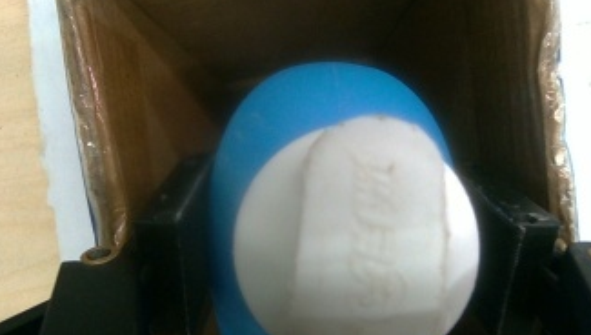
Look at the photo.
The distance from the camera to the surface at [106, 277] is 6.4 cm.
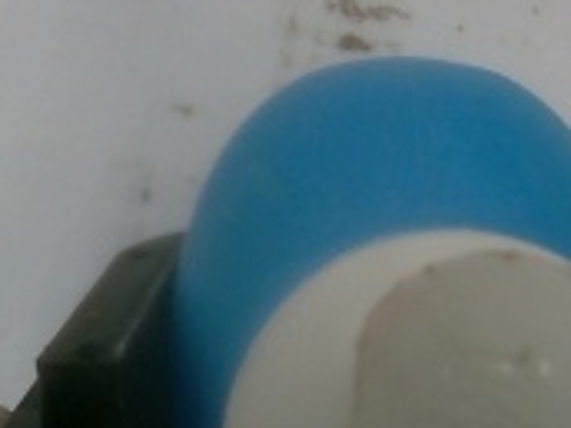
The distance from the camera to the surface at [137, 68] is 24.6 cm.
